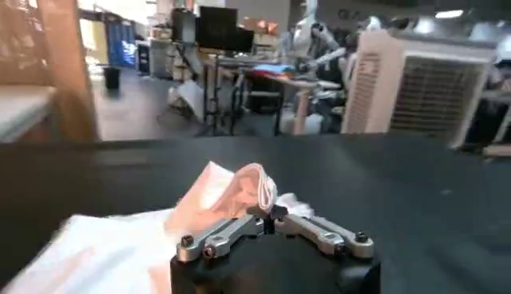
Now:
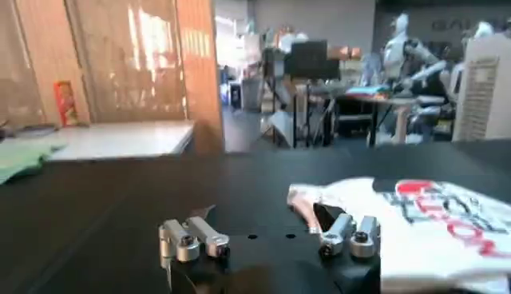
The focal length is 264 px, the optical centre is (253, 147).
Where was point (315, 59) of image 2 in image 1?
[225, 29]
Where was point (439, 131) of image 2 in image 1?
[336, 113]
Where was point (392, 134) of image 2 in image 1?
[295, 115]
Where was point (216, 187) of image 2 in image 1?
[19, 206]
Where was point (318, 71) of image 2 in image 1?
[230, 42]
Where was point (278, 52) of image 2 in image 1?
[188, 15]
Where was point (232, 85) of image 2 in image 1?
[140, 46]
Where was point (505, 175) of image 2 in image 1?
[373, 178]
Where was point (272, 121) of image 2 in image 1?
[181, 91]
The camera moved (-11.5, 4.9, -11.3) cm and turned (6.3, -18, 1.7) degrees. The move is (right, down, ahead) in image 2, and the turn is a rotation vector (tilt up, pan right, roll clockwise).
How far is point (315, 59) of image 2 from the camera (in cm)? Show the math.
Match in image 1: (225, 29)
Lens distortion: small
Corrected for the turn = (225, 29) rotated by (-6.3, 18, -1.7) degrees = (305, 61)
Shift in x = 305 − 315 = -10 px
Pixels from centre = 305 − 253 = 52 px
Depth = (focal length × move right − pixels from centre × move ahead) ÷ shift = (264 × (-11.5) − 52 × (-11.3)) ÷ (-10) = (-3036 − (-587.6)) ÷ (-10) = -2448.4 ÷ (-10) = 244.8 cm
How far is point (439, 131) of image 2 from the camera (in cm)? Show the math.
Match in image 1: (336, 113)
Lens distortion: small
Corrected for the turn = (336, 113) rotated by (-6.3, 18, -1.7) degrees = (439, 135)
Shift in y = 135 − 131 = 4 px, too small to triangulate
Depth ≈ 324.3 cm
